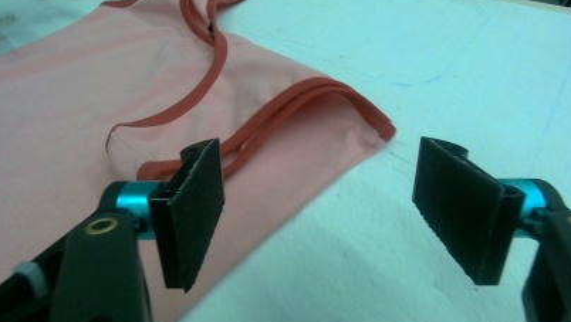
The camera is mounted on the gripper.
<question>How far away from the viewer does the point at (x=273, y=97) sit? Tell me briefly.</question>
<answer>18.4 centimetres.</answer>
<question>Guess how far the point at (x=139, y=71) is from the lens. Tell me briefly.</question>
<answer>25.0 centimetres.</answer>
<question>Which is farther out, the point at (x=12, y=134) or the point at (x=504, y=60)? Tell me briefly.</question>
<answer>The more distant is the point at (x=504, y=60).</answer>
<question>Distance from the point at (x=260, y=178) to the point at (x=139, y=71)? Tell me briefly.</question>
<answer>Best guess: 15.7 centimetres.</answer>
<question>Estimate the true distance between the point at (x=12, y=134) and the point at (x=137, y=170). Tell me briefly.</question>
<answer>11.6 centimetres or so.</answer>
